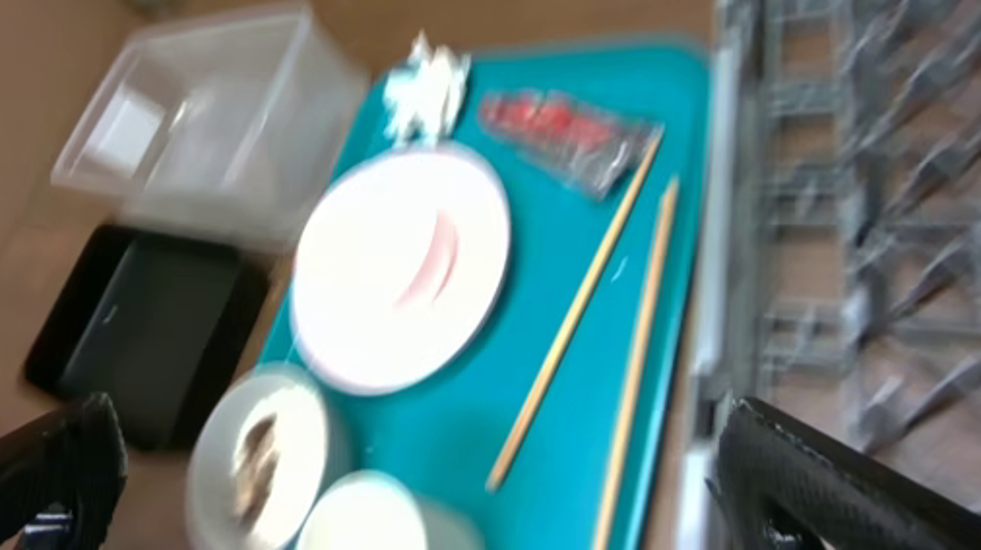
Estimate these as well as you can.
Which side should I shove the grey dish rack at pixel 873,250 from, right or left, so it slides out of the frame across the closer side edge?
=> left
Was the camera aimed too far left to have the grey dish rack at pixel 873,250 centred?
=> yes
